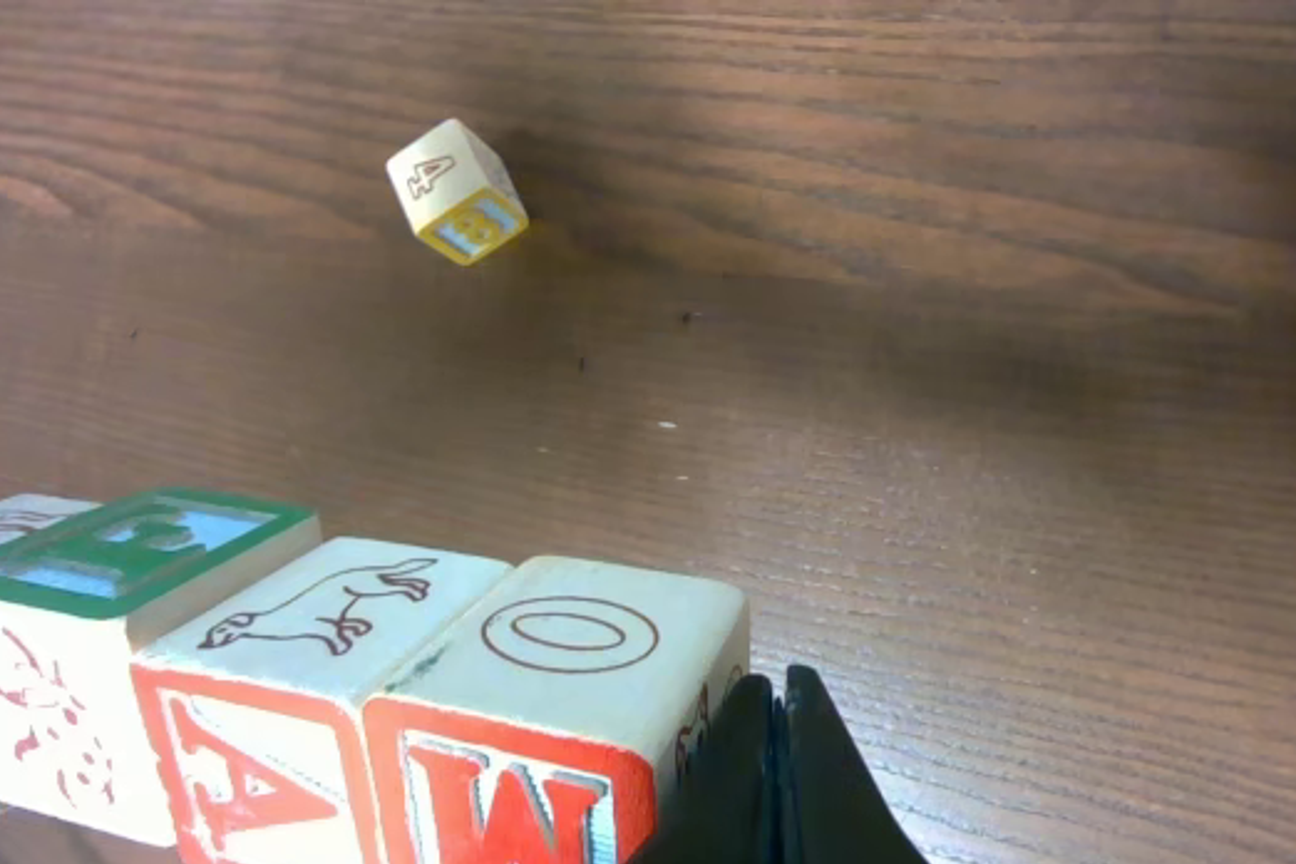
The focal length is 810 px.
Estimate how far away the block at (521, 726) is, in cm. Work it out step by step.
Actual size: about 3.2 cm
Opposite edges: (366, 726), (703, 726)
Size in the image = 703 - 366 = 337 px
Depth = focal length * actual size / size in the image = 810 * 3.2 / 337 = 7.7 cm
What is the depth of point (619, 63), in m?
0.284
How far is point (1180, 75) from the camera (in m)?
0.234
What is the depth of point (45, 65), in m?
0.363
